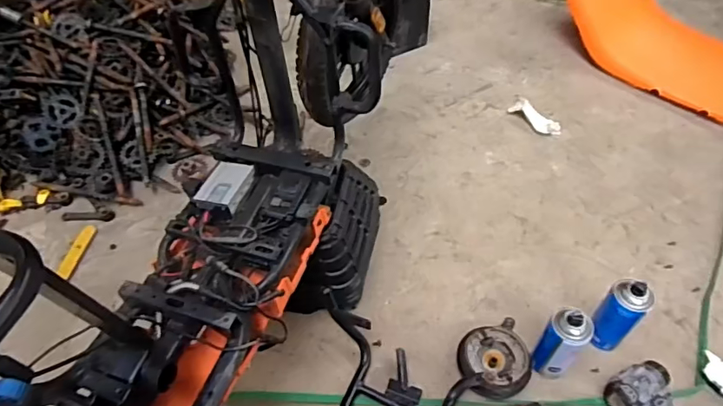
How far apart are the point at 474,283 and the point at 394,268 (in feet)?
0.538

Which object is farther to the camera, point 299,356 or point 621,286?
point 299,356

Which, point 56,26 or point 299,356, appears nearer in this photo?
point 299,356

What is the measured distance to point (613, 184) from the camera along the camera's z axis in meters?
1.209

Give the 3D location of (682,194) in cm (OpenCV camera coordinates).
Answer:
(72.7, -1.8, 118.4)

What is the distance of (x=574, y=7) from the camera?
4.619 ft

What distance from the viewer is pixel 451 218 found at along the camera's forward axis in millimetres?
1146

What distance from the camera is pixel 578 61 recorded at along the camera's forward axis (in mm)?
1472

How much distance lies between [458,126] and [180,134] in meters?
0.699

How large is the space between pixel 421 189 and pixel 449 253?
0.625ft

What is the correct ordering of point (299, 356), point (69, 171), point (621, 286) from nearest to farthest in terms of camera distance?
1. point (621, 286)
2. point (299, 356)
3. point (69, 171)

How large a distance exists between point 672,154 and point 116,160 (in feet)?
4.343

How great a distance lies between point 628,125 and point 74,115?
1.380 metres

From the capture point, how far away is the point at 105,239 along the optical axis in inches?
44.01

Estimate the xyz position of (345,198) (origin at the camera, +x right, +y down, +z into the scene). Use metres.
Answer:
(-0.029, -0.008, 0.927)

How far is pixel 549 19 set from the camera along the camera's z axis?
63.90 inches

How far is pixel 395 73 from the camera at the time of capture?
1.447 meters

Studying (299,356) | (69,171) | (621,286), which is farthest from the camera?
(69,171)

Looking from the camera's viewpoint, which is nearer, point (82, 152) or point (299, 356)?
point (299, 356)

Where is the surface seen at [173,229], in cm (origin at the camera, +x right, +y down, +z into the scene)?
(-30.3, 4.3, 81.6)

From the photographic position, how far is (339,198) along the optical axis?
36.20 inches

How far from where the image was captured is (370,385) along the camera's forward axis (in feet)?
2.965

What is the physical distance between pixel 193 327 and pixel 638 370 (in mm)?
729
